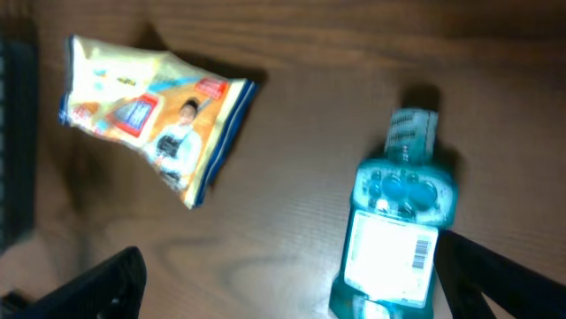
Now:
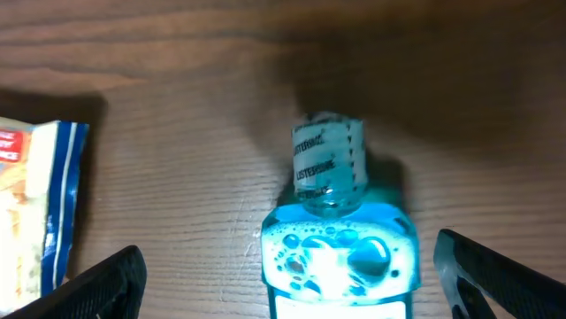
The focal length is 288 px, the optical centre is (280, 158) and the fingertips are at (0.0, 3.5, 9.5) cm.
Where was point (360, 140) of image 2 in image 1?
[434, 125]
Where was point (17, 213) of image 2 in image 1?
[208, 130]
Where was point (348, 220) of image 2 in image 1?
[416, 169]
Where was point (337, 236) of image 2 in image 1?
[406, 176]
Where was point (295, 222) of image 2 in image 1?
[382, 164]
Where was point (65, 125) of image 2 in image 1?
[248, 82]
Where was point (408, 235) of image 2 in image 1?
[451, 185]
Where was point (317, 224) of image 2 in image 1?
[395, 167]
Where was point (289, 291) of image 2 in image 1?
[366, 207]
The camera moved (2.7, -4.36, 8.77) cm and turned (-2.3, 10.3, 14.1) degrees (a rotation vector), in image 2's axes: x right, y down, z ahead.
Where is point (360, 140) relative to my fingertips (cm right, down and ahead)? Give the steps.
In image 1: (434, 125)
Lens distortion: small
With the camera's turn undone = (434, 125) rotated by (2.3, -10.3, -14.1) degrees = (361, 88)
Parallax in y = 88 - 140 = -52 px
Pixels from centre = 88 - 158 = -70 px
Depth = (focal length * move down - pixels from centre * move ahead) / parallax = (288 * (-4.36) - (-70) * 8.77) / (-52) = (-1255.68 - (-613.9)) / (-52) = -641.78 / (-52) = 12.3 cm
Right of the camera = (x - centre x) * depth / focal length = (360 - 280) * 12.3 / 288 = 3.4 cm
Down from the camera = (y - centre y) * depth / focal length = (140 - 158) * 12.3 / 288 = -0.8 cm
Offset = (right, down, depth) - fingertips = (3.4, -0.8, 12.3) - (0.0, 3.5, 9.5) = (3.4, -4.3, 2.8) cm
Between the fingers? no
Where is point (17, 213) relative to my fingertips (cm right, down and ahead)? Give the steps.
In image 1: (208, 130)
Lens distortion: small
With the camera's turn undone = (208, 130) rotated by (2.3, -10.3, -14.1) degrees = (143, 142)
Parallax in x = 143 - 17 = 126 px
Pixels from centre = 143 - 280 = -137 px
Depth = (focal length * move right - pixels from centre * move ahead) / parallax = (288 * 2.7 - (-137) * 8.77) / 126 = (777.6 - (-1201.49)) / 126 = 1979.09 / 126 = 15.7 cm
Right of the camera ~ -14.5 cm
Down from the camera ~ 3.1 cm
Offset = (right, down, depth) - fingertips = (-14.5, 3.1, 15.7) - (0.0, 3.5, 9.5) = (-14.5, -0.4, 6.2) cm
Between the fingers? no
